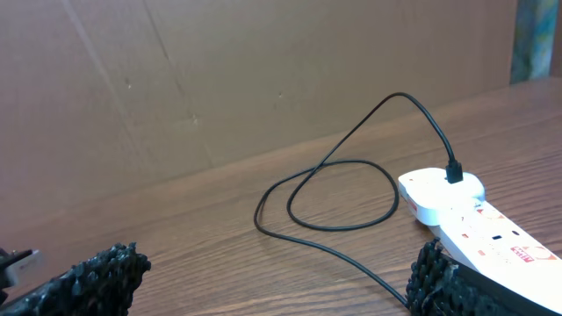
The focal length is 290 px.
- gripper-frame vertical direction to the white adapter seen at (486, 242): down
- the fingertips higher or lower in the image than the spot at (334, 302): higher
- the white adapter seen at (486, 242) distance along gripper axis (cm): 12.9
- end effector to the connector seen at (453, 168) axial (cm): 19.0
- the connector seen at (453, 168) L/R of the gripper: right
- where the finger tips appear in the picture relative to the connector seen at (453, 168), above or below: below
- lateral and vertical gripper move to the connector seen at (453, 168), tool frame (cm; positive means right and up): 17.9, -6.1
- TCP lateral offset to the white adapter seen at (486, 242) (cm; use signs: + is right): 18.7
